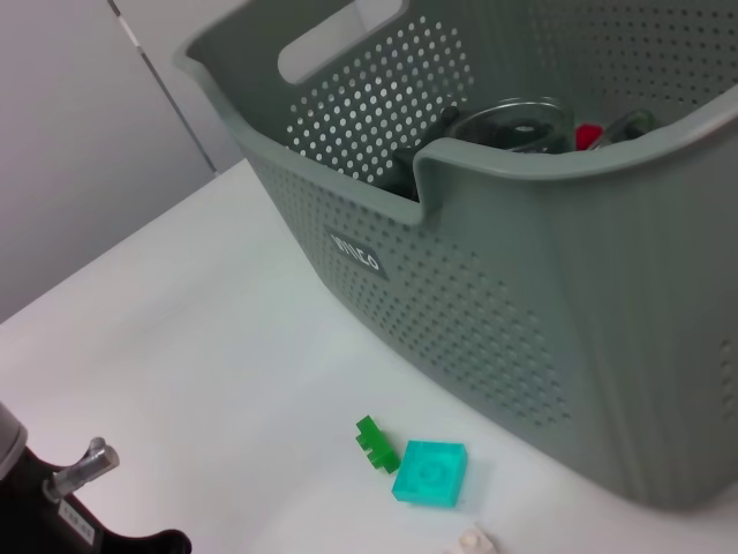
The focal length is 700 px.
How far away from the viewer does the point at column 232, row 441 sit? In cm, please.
I'd say 44.6 centimetres.

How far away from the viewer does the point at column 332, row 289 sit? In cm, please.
I'd say 48.6 centimetres.

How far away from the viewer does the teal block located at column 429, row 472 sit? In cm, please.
I'd say 36.0 centimetres.

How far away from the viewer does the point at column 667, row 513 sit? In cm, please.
I'd say 30.9 centimetres.

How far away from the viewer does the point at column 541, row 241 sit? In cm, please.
I'd say 21.5 centimetres.

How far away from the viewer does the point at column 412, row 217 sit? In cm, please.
I'd say 26.0 centimetres.

